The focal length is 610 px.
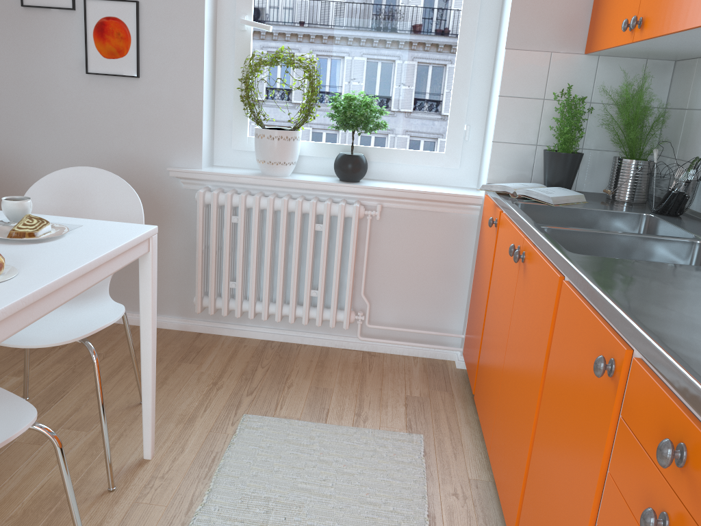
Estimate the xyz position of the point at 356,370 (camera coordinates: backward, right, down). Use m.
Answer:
(-2.72, 0.11, 0.51)

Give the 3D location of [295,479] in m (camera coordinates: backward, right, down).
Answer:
(-1.91, -0.12, 0.70)

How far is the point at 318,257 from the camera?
286 centimetres

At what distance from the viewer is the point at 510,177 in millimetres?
2591

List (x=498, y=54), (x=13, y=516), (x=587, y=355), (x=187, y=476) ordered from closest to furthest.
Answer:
(x=587, y=355) → (x=13, y=516) → (x=187, y=476) → (x=498, y=54)

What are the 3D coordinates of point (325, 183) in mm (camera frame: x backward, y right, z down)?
(-2699, -30, -325)

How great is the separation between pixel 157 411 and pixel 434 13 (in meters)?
2.04

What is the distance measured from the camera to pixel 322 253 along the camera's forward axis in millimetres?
2711

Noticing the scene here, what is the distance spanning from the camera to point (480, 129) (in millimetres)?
2813

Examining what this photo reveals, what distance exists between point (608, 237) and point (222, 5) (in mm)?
1996

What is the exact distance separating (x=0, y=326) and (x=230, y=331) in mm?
1896

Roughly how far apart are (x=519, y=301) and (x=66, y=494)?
1284mm

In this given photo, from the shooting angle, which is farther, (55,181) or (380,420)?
(380,420)

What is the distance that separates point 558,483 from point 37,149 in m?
2.65

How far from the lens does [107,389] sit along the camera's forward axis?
2.39 m

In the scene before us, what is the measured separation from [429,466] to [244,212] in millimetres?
1337

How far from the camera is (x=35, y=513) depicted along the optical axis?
169cm

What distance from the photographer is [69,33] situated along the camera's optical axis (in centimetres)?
272

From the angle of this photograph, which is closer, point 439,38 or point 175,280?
point 439,38

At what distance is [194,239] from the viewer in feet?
9.52

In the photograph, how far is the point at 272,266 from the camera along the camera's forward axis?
2836 millimetres

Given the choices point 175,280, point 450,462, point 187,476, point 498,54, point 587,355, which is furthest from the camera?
point 175,280

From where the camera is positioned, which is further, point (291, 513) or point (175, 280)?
point (175, 280)
